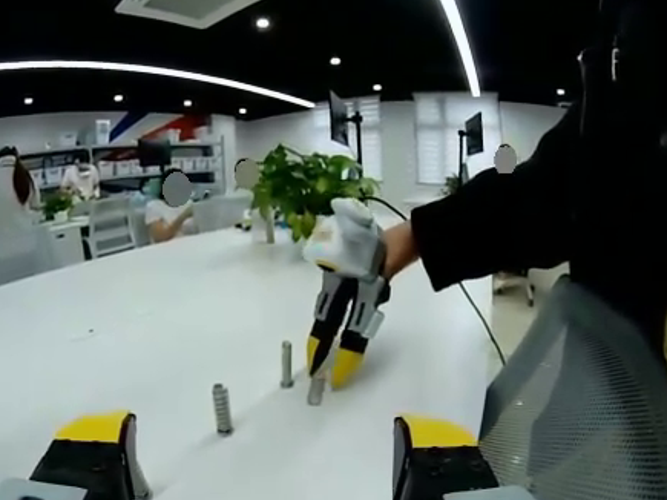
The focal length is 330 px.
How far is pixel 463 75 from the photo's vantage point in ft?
15.150

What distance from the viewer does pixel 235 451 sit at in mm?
251

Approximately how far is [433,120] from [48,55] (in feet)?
19.399

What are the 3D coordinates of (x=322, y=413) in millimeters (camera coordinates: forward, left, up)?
(318, 6, -175)

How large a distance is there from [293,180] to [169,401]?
2.241 feet

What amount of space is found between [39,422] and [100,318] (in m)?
0.323

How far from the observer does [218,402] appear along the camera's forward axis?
0.875 ft

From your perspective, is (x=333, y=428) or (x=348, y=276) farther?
(x=348, y=276)

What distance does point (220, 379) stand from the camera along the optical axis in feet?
1.192

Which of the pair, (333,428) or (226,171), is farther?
(226,171)

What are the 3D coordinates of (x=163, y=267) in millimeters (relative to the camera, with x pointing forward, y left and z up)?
(867, 503, -49)

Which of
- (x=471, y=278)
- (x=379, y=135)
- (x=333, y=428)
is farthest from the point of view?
(x=379, y=135)

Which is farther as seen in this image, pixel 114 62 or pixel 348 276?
pixel 114 62

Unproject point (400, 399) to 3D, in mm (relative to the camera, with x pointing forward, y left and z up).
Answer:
(344, -85, -170)

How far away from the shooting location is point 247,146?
21.567 feet

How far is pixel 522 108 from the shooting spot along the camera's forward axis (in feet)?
15.145

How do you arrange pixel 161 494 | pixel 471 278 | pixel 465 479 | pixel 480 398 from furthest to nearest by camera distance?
1. pixel 471 278
2. pixel 480 398
3. pixel 161 494
4. pixel 465 479

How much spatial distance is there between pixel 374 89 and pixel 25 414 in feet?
21.279

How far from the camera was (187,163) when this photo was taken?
5.754 m

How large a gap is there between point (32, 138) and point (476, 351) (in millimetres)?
6098

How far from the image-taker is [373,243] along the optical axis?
34.1 cm

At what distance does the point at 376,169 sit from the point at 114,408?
5.981m

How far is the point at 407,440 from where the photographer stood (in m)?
0.089
